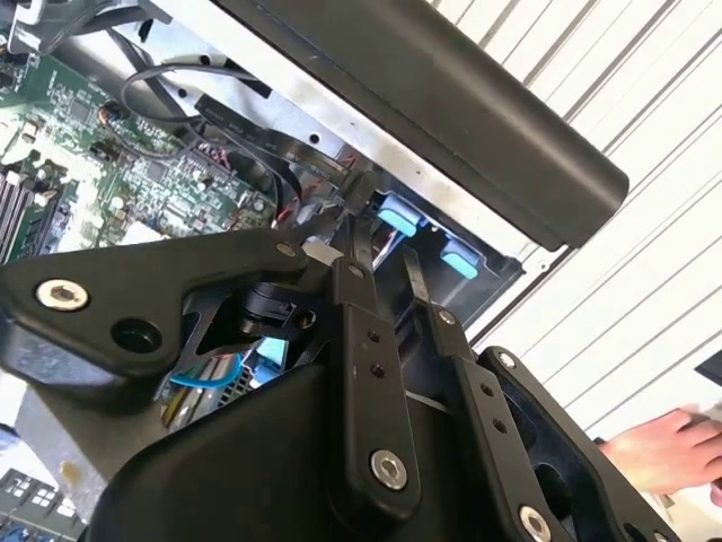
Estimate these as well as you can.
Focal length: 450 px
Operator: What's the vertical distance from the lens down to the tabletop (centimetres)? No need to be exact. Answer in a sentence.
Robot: The lens's height over the tabletop is 31 cm.
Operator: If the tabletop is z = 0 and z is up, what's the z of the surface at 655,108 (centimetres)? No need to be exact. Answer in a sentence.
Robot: Relative to the tabletop, the height of the surface at 655,108 is 0 cm.
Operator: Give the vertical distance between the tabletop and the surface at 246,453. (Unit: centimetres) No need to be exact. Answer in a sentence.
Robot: Measured up from the tabletop, the surface at 246,453 is at 27 cm.
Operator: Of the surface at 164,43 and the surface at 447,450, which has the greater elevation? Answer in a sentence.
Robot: The one that's higher is the surface at 447,450.
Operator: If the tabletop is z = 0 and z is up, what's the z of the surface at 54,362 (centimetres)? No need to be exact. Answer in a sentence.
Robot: Measured up from the tabletop, the surface at 54,362 is at 27 cm.
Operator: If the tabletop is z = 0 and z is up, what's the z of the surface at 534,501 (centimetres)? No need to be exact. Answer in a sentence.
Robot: Measured up from the tabletop, the surface at 534,501 is at 27 cm.
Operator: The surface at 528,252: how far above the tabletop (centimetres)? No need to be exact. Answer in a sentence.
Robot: The surface at 528,252 is 16 cm above the tabletop.
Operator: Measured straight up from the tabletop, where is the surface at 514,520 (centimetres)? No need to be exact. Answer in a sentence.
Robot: The surface at 514,520 is 27 cm above the tabletop.
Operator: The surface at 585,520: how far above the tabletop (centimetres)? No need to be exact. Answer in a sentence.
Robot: Measured up from the tabletop, the surface at 585,520 is at 26 cm.
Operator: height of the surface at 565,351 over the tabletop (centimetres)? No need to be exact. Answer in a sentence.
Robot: Measured up from the tabletop, the surface at 565,351 is at 0 cm.
